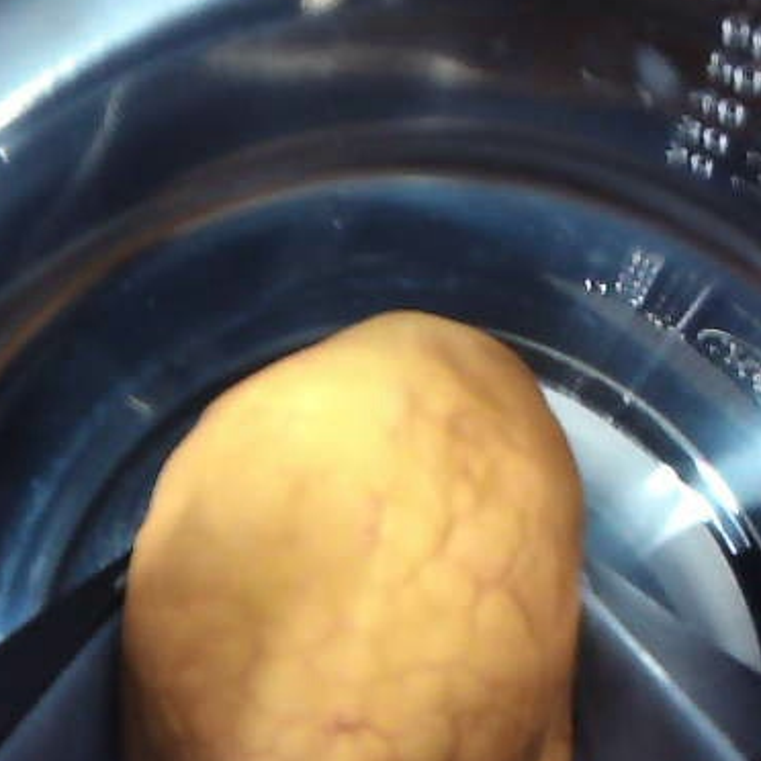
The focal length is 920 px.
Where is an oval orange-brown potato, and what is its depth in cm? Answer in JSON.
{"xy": [352, 612], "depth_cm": 8.6}
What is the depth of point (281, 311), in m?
0.17
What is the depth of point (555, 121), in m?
0.13
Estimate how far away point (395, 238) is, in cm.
15.8
